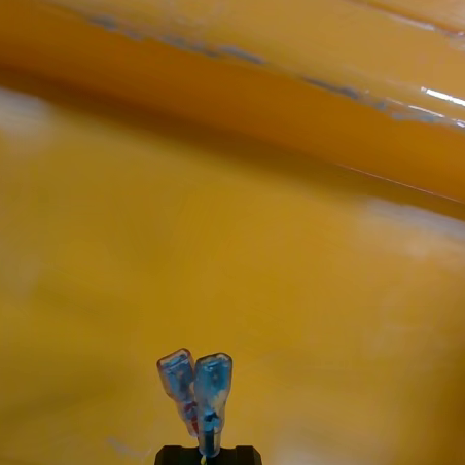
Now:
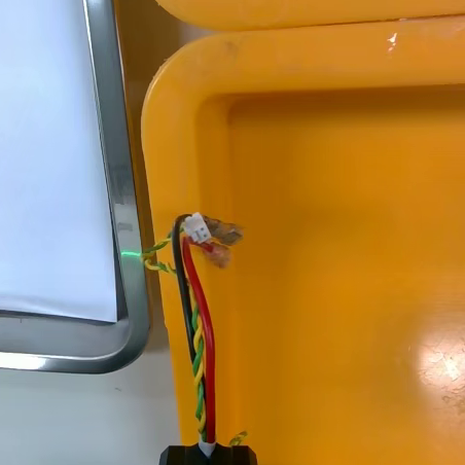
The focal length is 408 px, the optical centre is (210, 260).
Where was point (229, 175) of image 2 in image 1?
out of view
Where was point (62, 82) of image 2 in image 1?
out of view
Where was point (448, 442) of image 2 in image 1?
out of view
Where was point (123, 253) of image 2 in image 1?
out of view
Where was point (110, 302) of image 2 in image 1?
out of view
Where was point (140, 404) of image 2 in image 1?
out of view
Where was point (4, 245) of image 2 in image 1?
out of view
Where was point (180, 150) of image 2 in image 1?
out of view
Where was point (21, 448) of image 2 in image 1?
out of view
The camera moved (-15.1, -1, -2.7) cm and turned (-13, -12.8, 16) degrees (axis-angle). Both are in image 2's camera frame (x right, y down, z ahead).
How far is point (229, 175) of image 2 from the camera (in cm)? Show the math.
Same point in image 1: out of view, so can't triangulate
Estimated depth ≈ 18.6 cm
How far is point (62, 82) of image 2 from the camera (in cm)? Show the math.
Same point in image 1: out of view, so can't triangulate
Estimated depth ≈ 17.8 cm
